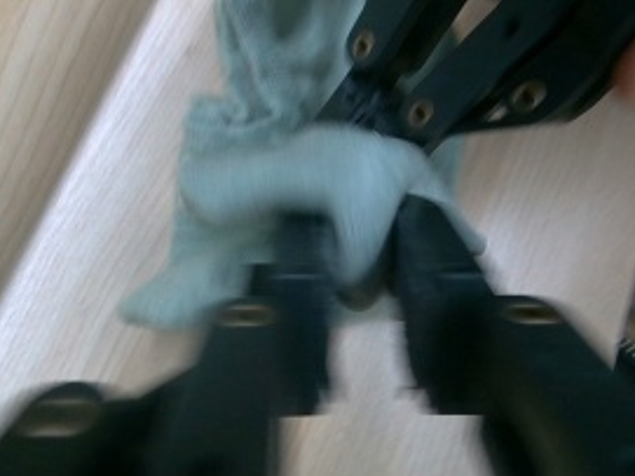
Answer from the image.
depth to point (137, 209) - 15 centimetres
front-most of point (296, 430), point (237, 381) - Point (237, 381)
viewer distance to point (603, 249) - 16 centimetres
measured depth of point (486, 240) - 16 centimetres
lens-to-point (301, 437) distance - 14 centimetres
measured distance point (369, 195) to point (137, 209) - 8 centimetres
